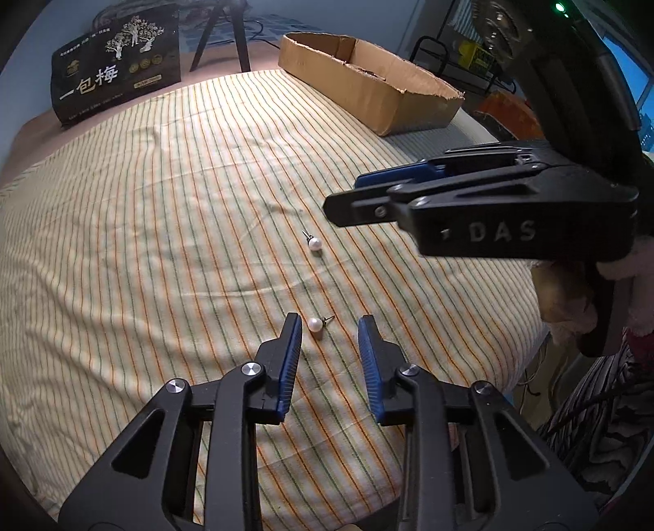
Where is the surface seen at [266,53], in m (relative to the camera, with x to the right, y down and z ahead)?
(-0.126, -0.423, 0.383)

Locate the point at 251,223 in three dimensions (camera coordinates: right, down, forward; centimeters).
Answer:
(-5.3, -2.4, 16.8)

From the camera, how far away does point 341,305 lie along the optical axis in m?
0.153

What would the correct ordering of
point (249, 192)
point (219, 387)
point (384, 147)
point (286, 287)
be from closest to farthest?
point (219, 387)
point (286, 287)
point (249, 192)
point (384, 147)

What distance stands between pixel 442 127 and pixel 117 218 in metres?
0.410

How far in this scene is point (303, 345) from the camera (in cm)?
13.6

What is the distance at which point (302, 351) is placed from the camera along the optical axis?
0.441 feet

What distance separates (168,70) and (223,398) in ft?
1.435

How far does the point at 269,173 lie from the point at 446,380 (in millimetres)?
203

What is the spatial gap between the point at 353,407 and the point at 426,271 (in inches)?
4.34

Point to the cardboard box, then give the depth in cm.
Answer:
(368,85), 21.8 cm

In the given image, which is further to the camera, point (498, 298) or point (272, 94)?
point (272, 94)

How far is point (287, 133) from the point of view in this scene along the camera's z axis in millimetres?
229

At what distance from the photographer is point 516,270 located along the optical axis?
204mm

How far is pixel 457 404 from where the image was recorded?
0.063 meters

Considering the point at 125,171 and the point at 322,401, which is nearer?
the point at 322,401

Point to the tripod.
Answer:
(240, 39)

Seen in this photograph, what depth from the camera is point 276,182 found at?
0.626 feet

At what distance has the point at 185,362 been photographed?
0.116 metres

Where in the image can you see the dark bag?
[116, 65]
